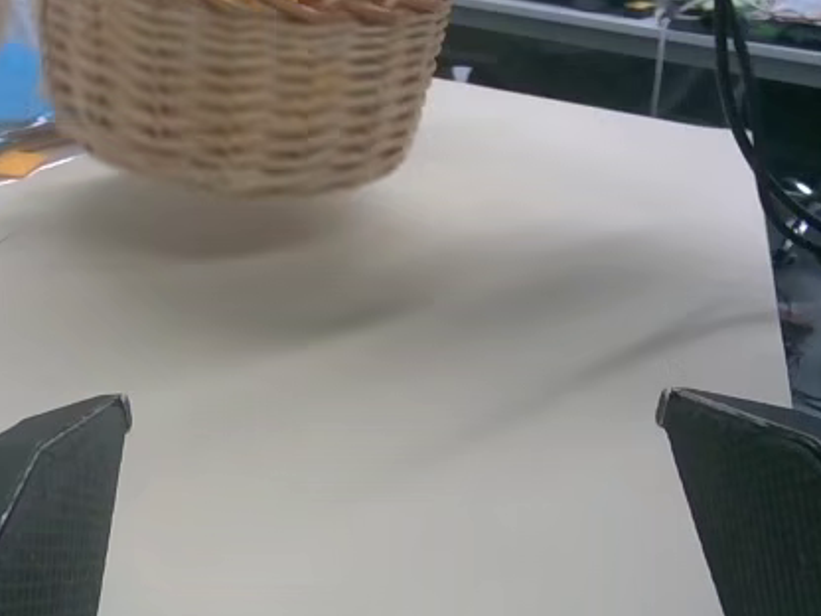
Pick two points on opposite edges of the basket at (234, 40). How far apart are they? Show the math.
Real span ≈ 17.4 cm
Opposite edges: (42, 40), (441, 40)
Apparent span = 441 − 42 = 399 px
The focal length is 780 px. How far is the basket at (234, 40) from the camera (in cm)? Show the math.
Depth = focal length × real span / apparent span = 780 × 17.4 / 399 = 34.0 cm
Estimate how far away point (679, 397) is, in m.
0.099
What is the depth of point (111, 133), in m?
0.340
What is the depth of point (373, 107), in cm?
33.9
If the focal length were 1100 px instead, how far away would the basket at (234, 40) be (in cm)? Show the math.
Depth = focal length × real span / apparent span = 1100 × 17.4 / 399 = 48.0 cm
